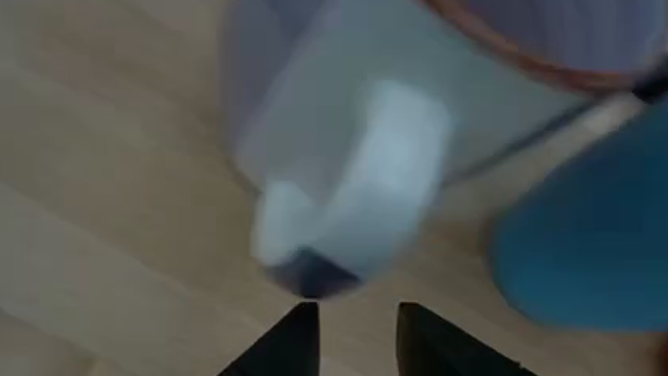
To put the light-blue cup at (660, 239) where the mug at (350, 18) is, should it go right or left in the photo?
Left
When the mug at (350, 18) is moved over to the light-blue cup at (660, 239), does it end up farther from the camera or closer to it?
Farther
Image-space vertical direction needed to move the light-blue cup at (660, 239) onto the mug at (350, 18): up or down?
Up
